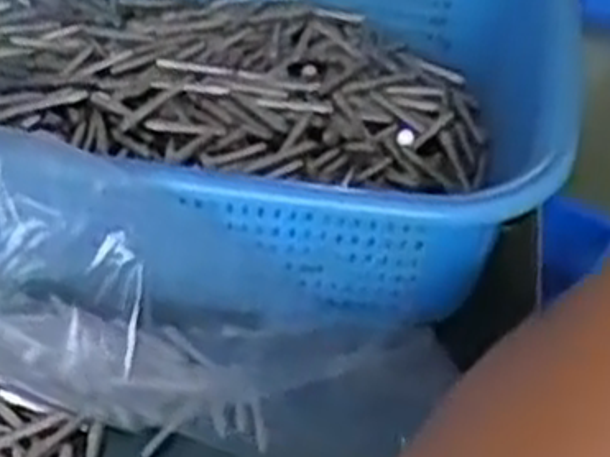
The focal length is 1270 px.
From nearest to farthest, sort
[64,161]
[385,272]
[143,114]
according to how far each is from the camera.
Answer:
[64,161]
[385,272]
[143,114]

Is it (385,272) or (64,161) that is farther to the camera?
(385,272)

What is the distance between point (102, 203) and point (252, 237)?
0.169ft

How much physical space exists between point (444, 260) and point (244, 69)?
141mm

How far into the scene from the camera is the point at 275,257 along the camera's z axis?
40.0 cm

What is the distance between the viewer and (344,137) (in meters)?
0.48

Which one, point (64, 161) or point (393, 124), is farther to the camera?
point (393, 124)

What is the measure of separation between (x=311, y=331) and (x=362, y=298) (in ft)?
0.07

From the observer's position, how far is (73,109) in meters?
0.49

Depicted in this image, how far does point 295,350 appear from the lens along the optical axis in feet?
1.33

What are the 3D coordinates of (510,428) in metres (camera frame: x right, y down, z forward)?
(0.053, 0.052, 0.335)

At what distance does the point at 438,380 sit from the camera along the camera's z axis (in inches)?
15.37

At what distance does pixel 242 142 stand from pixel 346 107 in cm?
4.9

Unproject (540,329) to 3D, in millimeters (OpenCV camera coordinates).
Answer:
(64, 28, 357)

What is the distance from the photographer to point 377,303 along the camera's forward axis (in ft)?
1.34

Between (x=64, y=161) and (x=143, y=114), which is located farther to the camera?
(x=143, y=114)

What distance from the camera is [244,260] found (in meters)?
0.40

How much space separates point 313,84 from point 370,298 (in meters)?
0.12

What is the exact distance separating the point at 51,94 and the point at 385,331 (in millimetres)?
170

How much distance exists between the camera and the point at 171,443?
376mm

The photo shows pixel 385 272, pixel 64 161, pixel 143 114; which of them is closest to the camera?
pixel 64 161

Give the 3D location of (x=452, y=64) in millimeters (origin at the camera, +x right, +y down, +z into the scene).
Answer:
(62, -69, 549)

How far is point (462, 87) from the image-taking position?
539 mm
